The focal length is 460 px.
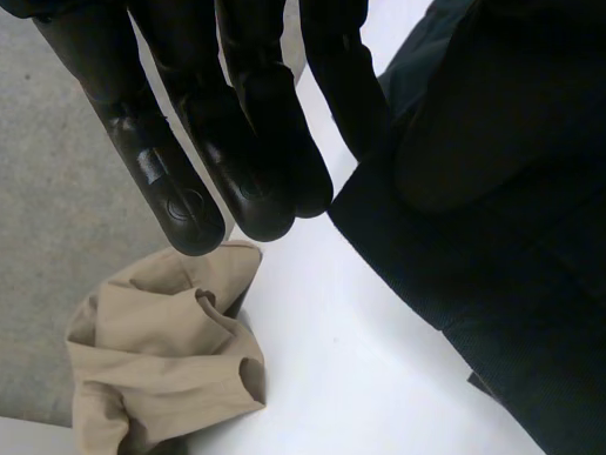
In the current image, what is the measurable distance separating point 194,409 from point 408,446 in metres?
0.237

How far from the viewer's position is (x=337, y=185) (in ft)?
1.504

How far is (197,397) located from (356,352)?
169 mm

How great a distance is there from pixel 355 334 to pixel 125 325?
24.9cm

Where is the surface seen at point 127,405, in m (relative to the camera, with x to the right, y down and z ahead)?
(-0.173, 0.175, 0.452)

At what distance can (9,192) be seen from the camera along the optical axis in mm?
593

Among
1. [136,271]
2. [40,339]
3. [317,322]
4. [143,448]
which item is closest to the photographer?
[317,322]

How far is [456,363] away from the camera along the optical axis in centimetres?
25.0

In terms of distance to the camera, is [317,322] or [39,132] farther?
[39,132]

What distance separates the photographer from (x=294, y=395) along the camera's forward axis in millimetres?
372

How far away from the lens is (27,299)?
0.621 meters

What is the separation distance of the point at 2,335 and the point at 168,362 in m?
0.349

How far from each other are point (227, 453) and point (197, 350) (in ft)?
0.327

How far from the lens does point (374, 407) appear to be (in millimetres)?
290

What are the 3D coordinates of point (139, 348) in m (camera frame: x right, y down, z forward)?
(-0.160, 0.119, 0.450)

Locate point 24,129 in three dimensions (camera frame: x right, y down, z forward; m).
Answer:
(-0.350, -0.122, 0.589)

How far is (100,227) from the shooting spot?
64.2 cm

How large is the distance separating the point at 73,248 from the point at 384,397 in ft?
1.671

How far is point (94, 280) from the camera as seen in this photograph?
649mm

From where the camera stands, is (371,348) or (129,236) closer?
(371,348)

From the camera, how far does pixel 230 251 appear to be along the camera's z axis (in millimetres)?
556

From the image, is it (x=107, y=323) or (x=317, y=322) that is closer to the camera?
(x=317, y=322)

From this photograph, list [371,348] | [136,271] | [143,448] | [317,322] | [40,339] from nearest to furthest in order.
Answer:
[371,348] < [317,322] < [143,448] < [136,271] < [40,339]
